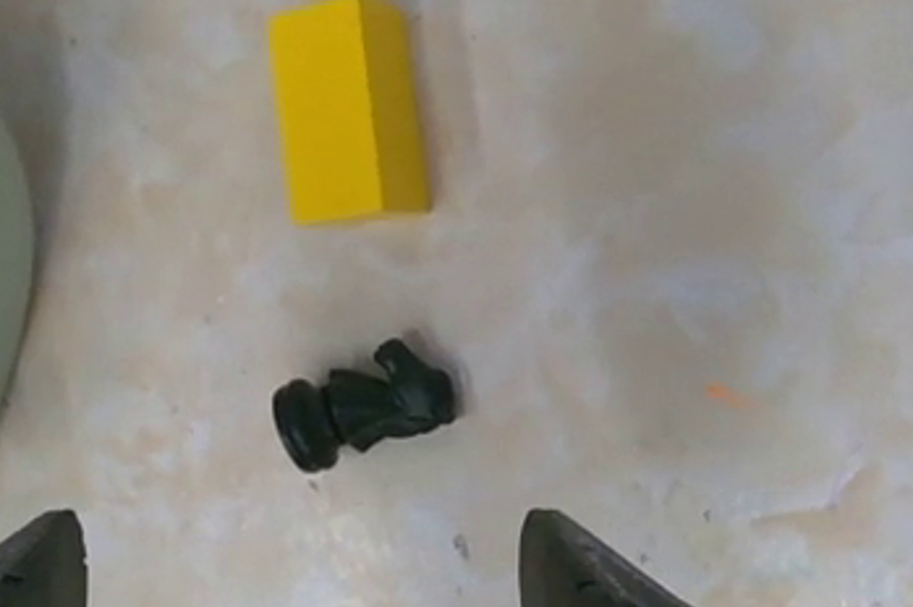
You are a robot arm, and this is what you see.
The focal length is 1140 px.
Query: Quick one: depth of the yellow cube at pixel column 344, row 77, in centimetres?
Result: 25.7 centimetres.
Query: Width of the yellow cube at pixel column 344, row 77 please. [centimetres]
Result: 3.2 centimetres.
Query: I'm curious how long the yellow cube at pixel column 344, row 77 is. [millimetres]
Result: 50 millimetres.
